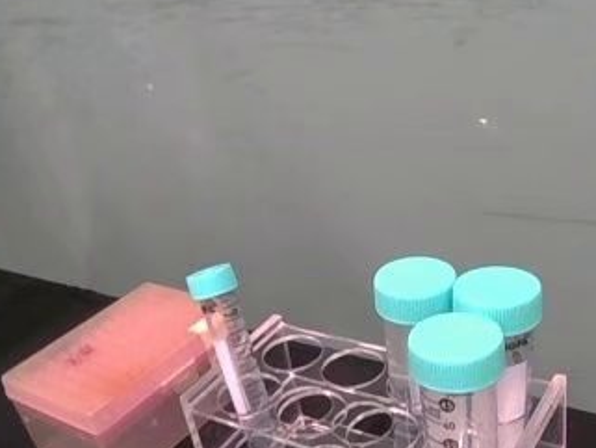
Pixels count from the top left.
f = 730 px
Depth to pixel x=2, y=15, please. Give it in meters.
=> ~0.982 m
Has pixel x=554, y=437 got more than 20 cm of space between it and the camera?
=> Yep
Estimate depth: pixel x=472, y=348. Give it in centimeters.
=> ~24.8 cm
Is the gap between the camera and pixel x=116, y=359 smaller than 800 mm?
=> Yep
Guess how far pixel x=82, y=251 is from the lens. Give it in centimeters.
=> ~114.1 cm
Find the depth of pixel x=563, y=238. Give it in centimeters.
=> ~66.4 cm
